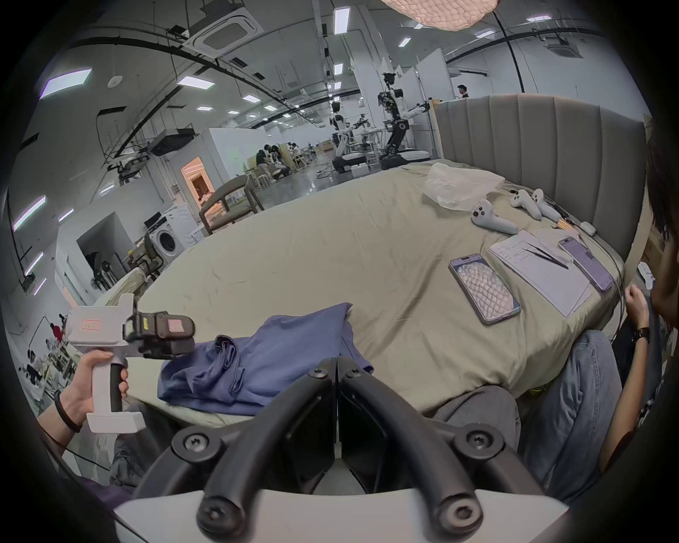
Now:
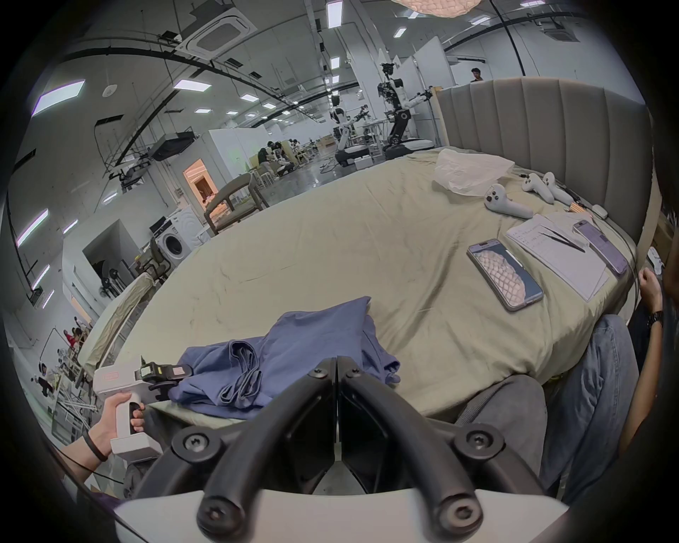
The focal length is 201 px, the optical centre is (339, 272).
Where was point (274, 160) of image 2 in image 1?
[271, 163]
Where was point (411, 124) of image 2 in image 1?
[409, 134]
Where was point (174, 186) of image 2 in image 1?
[171, 182]
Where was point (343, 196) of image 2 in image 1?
[336, 205]
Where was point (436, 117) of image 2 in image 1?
[433, 129]
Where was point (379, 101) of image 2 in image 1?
[379, 110]
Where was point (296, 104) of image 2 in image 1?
[297, 108]
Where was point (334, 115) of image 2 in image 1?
[334, 122]
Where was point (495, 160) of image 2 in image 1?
[486, 176]
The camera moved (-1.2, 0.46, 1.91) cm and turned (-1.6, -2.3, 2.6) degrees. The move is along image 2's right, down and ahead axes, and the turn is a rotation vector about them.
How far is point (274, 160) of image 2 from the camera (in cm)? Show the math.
Same point in image 1: (271, 163)
Lens distortion: too large to triangulate
Depth by eye ≈ 630.8 cm
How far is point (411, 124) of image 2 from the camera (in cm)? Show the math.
Same point in image 1: (409, 134)
Lens distortion: too large to triangulate
Depth by eye ≈ 326.2 cm
